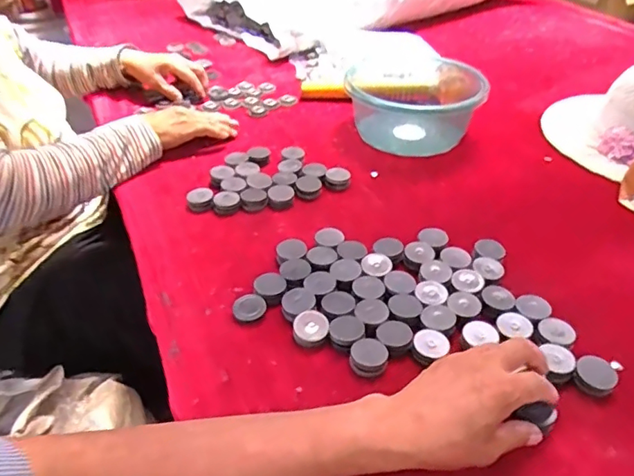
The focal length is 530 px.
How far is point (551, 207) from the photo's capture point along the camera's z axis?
2.226 ft

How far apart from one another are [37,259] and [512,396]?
65.4cm

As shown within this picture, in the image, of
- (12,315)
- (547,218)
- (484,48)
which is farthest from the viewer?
(484,48)

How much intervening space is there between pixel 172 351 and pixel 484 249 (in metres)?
0.35

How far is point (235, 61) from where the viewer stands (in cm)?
106.7

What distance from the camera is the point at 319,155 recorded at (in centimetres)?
83.9

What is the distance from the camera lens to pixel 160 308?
550mm

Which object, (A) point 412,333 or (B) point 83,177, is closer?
(A) point 412,333

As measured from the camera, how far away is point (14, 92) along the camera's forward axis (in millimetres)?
740

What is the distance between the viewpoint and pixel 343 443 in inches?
14.33

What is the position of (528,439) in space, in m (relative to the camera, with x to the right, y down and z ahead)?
(0.165, 0.158, 0.416)

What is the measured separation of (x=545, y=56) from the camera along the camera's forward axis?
43.93 inches

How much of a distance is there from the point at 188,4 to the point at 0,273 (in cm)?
83.0

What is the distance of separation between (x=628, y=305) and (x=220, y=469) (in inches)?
17.35

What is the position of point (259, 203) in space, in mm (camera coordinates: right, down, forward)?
(-73, -44, 680)

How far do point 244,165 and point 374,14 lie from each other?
1.931 ft

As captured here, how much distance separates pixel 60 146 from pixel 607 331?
65.1cm

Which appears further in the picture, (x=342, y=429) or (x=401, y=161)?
(x=401, y=161)

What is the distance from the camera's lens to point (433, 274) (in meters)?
0.57

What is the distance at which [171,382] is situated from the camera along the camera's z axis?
471 mm

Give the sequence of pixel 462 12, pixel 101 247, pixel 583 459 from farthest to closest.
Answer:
pixel 462 12
pixel 101 247
pixel 583 459

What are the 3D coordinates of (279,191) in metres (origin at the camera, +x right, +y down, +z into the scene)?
(-0.049, -0.060, 0.687)

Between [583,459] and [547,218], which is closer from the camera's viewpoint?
[583,459]
